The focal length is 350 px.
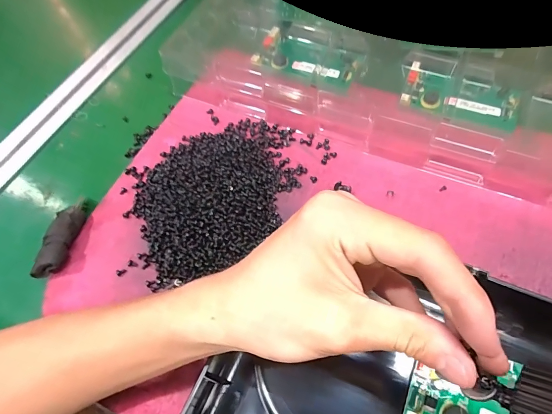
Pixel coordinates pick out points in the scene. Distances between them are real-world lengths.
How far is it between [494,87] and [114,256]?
370 millimetres

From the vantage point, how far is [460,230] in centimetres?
26.1

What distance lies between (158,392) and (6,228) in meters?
0.227

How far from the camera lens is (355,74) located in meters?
0.343

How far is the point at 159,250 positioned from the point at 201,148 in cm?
9.3

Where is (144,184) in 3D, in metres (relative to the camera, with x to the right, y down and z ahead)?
(-0.110, -0.019, 0.303)

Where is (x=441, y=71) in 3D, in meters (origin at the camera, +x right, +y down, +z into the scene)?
(0.165, -0.136, 0.332)

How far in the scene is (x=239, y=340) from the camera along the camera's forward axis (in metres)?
0.158

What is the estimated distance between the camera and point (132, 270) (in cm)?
27.5

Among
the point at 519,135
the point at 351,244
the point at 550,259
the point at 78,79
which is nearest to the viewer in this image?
the point at 351,244

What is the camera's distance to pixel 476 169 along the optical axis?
10.98 inches

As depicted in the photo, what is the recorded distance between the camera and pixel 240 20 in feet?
1.168

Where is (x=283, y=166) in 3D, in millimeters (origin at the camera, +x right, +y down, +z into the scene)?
(7, -35, 303)

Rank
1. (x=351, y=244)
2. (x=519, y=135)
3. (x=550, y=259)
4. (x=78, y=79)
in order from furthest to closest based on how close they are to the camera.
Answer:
1. (x=78, y=79)
2. (x=519, y=135)
3. (x=550, y=259)
4. (x=351, y=244)

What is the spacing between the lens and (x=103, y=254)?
0.927 ft

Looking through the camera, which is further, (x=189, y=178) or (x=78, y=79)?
(x=78, y=79)

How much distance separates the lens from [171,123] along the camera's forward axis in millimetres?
335

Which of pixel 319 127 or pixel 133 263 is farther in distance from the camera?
pixel 319 127

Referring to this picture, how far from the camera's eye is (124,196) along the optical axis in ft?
1.003

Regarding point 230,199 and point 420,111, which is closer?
point 230,199

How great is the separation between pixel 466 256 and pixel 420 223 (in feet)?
0.135

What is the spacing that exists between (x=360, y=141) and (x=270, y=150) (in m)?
0.081

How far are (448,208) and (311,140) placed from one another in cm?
13.1
